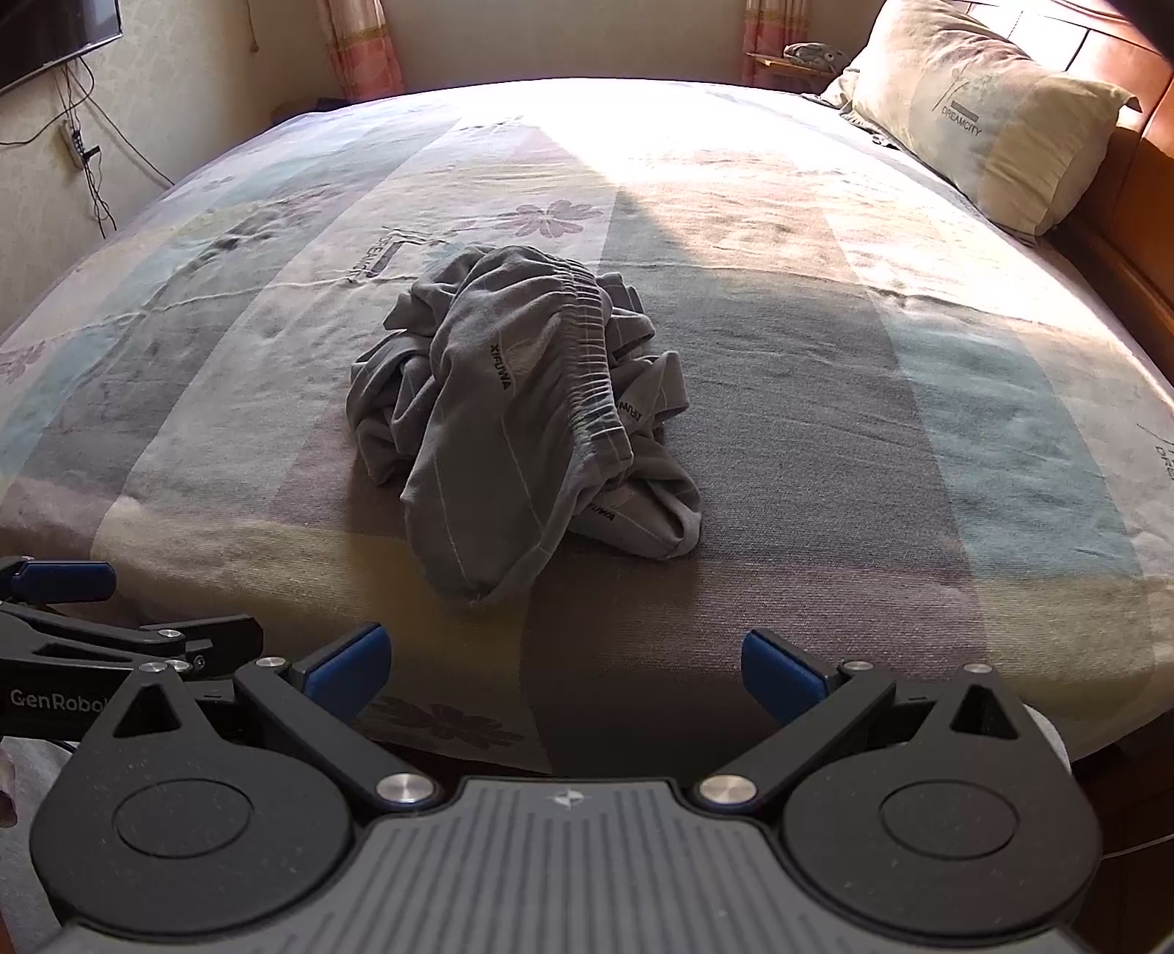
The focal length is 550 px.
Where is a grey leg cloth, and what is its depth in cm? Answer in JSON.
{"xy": [515, 389], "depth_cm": 22.0}
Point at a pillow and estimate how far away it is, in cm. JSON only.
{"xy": [939, 107], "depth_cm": 56.1}
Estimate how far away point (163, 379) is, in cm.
39.1
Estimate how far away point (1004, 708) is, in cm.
6.2
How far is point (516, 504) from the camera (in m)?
0.222
